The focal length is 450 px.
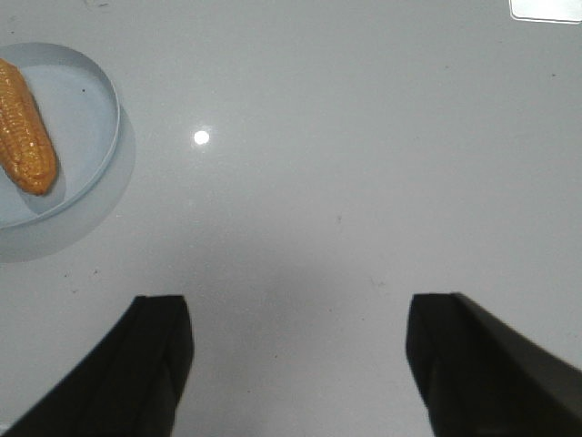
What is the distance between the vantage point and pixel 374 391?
326 mm

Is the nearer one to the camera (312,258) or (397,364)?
(397,364)

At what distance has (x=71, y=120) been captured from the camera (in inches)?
16.20

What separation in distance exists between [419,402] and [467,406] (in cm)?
27.4

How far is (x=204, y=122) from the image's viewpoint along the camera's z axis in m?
0.410

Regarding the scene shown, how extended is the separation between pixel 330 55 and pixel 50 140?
0.887 feet

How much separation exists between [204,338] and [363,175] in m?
0.187

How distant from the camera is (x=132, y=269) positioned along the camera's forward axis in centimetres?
36.0

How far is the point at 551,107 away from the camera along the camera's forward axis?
1.359ft

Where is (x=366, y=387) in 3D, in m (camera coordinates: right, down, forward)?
(0.057, 0.130, 0.327)

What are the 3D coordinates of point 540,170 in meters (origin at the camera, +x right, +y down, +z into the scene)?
(0.218, -0.032, 0.391)

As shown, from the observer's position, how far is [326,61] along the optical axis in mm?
435

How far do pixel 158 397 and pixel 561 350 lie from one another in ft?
1.134

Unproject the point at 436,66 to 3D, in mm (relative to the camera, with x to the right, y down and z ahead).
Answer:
(143, -135, 432)

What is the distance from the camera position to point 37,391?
326 mm

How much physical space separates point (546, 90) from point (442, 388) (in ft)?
1.381

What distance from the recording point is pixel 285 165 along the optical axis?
393mm

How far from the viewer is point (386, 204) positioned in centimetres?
37.9

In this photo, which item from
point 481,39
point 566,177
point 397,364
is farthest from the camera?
point 481,39

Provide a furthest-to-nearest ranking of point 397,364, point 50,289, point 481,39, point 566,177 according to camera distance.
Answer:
point 481,39 → point 566,177 → point 50,289 → point 397,364

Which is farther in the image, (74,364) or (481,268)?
(481,268)

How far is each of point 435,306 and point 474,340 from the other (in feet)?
0.042

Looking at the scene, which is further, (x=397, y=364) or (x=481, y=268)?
(x=481, y=268)
